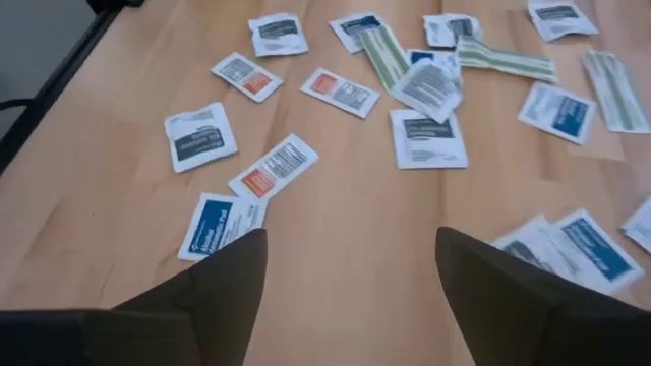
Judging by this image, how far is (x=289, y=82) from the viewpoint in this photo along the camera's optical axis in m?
0.29

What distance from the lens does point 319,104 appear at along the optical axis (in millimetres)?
275

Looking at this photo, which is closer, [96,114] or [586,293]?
[586,293]

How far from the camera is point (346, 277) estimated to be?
20.7 cm

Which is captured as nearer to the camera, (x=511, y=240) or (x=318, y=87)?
(x=511, y=240)

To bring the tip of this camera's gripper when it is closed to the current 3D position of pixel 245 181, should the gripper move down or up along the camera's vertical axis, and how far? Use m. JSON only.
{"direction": "up", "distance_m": 0.021}

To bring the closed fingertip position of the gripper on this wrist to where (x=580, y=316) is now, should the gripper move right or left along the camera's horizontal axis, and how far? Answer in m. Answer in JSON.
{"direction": "right", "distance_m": 0.033}

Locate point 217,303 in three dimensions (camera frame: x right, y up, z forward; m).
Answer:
(-0.021, -0.024, 0.066)

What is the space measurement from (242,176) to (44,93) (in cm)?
20.5

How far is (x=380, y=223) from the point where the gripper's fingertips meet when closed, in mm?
118

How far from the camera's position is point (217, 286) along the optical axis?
6.6cm

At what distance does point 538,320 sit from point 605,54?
1.148 feet

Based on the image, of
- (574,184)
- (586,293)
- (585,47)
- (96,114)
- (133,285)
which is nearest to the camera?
(586,293)

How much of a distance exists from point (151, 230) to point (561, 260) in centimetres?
27.2

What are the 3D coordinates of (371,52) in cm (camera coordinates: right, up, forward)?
(4.5, 12.2, 30.2)

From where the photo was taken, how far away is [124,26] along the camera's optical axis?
0.33m

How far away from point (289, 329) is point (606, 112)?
29.8 cm

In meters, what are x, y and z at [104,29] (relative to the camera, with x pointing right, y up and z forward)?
(-0.221, 0.156, 0.329)

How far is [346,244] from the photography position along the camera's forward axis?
21.7 cm

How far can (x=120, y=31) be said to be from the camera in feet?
1.07

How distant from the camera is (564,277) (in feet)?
0.67

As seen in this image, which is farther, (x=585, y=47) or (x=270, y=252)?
(x=585, y=47)

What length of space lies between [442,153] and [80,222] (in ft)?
0.87

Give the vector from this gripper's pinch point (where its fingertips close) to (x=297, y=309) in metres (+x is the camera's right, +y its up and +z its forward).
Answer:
(-0.026, -0.057, 0.089)

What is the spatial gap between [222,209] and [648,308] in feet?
0.89

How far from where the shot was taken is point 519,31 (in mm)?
314

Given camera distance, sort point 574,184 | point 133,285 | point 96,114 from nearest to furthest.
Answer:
point 133,285 < point 574,184 < point 96,114
